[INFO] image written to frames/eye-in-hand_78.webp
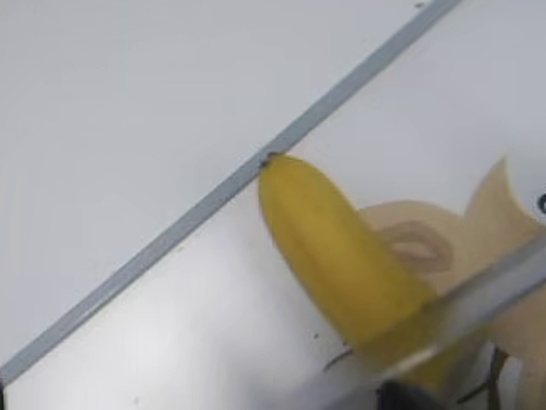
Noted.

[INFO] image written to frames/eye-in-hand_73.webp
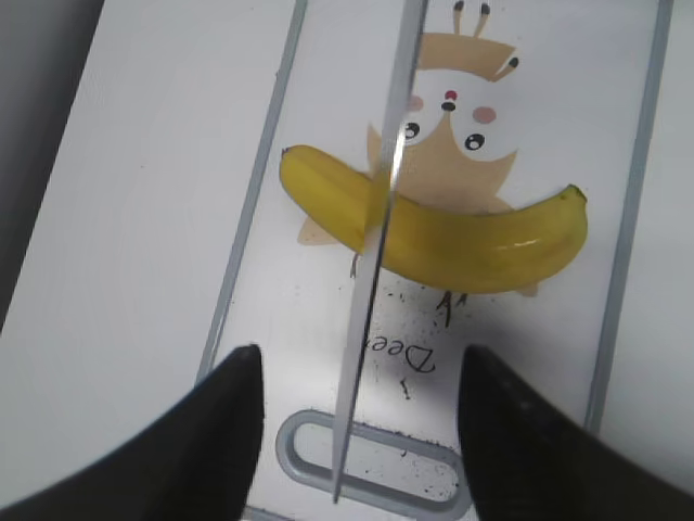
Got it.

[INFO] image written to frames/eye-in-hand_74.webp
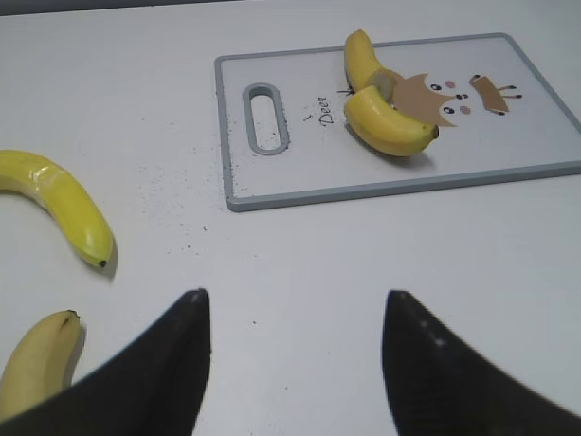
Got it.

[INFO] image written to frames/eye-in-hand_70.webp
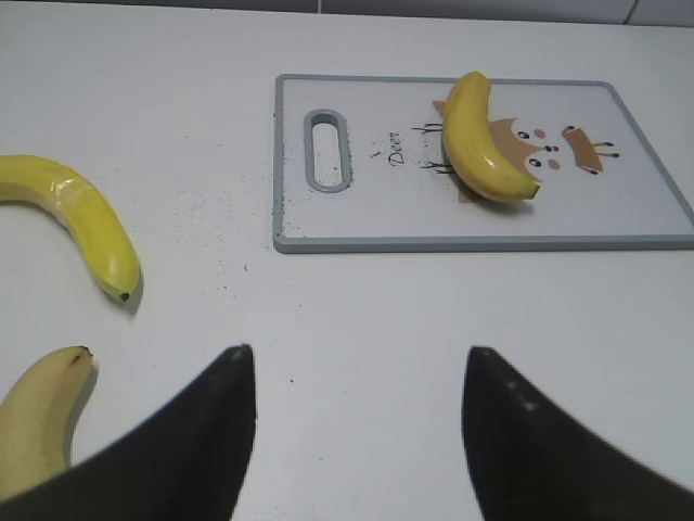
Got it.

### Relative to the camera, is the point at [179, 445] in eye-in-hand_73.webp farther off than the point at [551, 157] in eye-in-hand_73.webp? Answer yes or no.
no

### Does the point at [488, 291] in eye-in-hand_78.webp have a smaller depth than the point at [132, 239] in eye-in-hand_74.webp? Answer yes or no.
yes

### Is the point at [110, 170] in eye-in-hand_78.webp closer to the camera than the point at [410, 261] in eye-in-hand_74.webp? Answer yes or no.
yes

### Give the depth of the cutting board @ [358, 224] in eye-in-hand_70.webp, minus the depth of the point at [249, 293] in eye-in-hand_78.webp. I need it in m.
0.114 meters

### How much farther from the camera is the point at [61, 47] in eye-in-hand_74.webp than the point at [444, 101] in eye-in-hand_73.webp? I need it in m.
0.257 meters

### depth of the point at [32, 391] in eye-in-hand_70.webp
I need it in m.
0.299 meters

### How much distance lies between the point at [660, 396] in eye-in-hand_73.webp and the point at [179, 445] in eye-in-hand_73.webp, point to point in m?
0.282 meters

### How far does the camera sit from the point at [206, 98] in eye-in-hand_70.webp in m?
0.523 meters

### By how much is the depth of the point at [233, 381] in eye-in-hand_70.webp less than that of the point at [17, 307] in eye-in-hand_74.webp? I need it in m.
0.260 meters

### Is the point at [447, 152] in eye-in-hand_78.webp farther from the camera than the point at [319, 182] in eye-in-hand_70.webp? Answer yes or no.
no

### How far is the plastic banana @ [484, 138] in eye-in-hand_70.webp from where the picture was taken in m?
0.442 meters

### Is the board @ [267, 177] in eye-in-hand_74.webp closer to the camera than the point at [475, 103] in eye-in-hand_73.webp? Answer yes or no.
no

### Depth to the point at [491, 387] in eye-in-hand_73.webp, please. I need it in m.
0.097 meters

